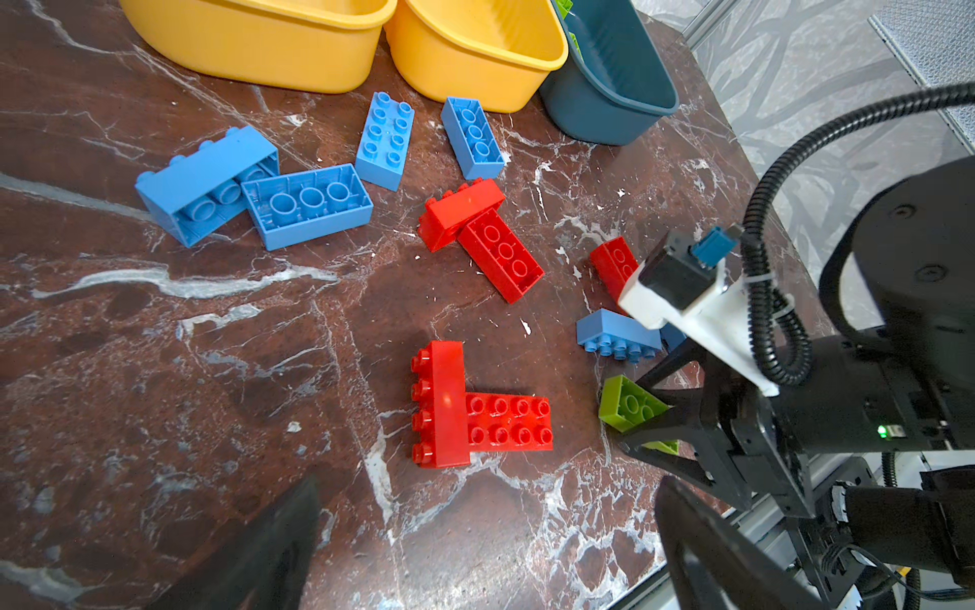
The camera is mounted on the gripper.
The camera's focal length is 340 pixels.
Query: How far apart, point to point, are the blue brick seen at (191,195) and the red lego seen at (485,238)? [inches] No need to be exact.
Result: It's about 7 inches.
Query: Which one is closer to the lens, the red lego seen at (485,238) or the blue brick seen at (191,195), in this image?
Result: Pretty sure it's the blue brick.
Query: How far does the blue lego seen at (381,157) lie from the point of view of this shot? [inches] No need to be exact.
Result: 9 inches or so.
